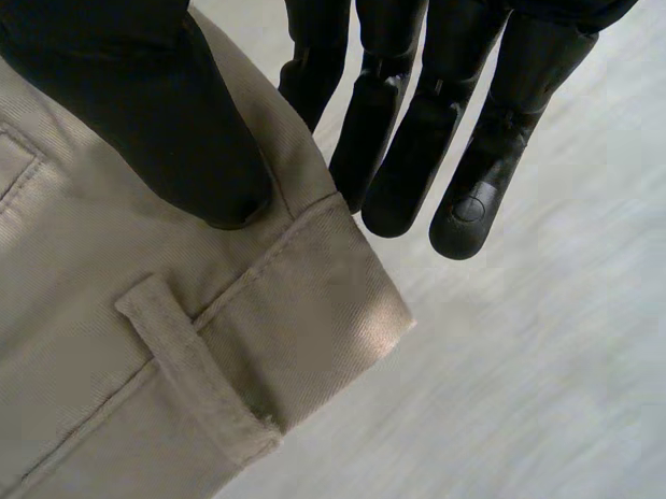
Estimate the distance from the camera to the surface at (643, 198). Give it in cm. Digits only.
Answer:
55.2
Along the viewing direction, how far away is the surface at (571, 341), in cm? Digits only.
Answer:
52.4
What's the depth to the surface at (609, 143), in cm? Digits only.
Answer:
56.8
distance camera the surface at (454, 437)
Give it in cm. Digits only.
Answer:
50.5
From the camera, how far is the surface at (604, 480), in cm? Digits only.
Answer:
48.7
